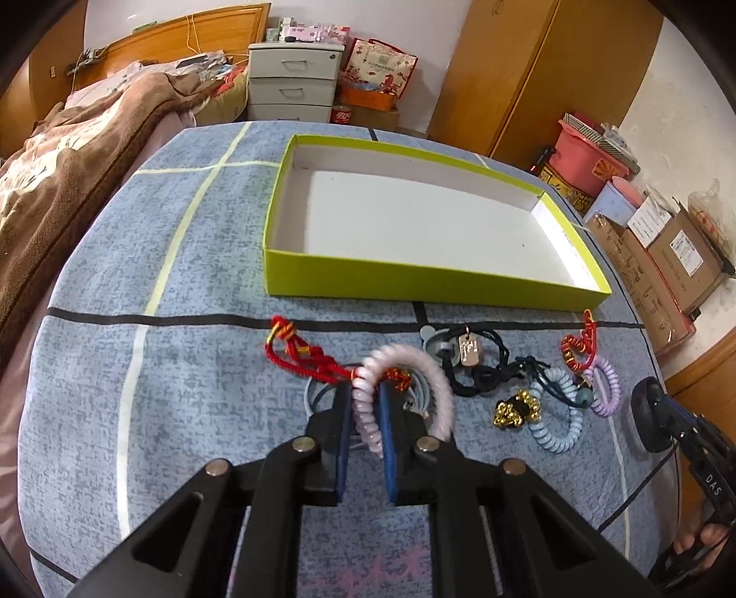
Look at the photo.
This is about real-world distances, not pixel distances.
* **distance pixel (407, 202) to pixel (290, 129):** 18.2 centimeters
* **line length pixel (180, 309) to pixel (321, 377):** 8.6 centimeters
* **estimated depth of pixel (407, 202):** 22.2 centimeters
* **range to pixel (290, 129):** 27.2 centimeters
* **estimated depth of pixel (362, 352):** 14.0 centimeters
* **pixel (228, 98) distance to camera:** 75.3 centimeters
* **distance camera to pixel (321, 377):** 12.6 centimeters
